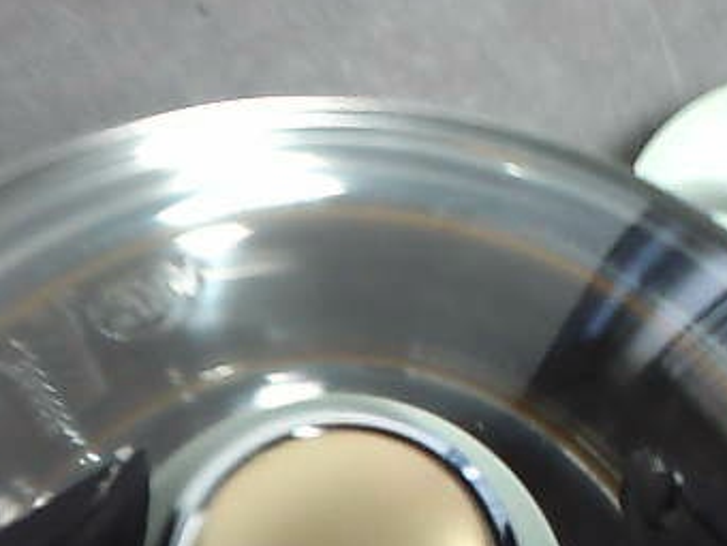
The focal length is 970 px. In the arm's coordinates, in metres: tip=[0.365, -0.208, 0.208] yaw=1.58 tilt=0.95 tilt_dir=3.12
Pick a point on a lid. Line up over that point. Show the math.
Lid: at (238, 287)
Where the gripper would land: (389, 480)
Offset right in the image: about -0.032 m
Offset up in the image: about 0.076 m
Image right, in the arm's axes = (cos(yaw), sin(yaw)) = (cos(1.58), sin(1.58)) = (-0.009, 1.000)
Image up, in the arm's axes = (-sin(yaw), cos(yaw)) = (-1.000, -0.009)
Move = offset right * image right + offset up * image up = -0.032 * (-0.009, 1.000) + 0.076 * (-1.000, -0.009) = (-0.076, -0.033) m
Target = tip + move = (0.365, -0.208) + (-0.076, -0.033) = (0.289, -0.241) m
Length of the move = sqrt((-0.076)^2 + (-0.033)^2) = 0.083 m
Already lined up (within 0.02 m)? 0.083 >= 0.02, so no
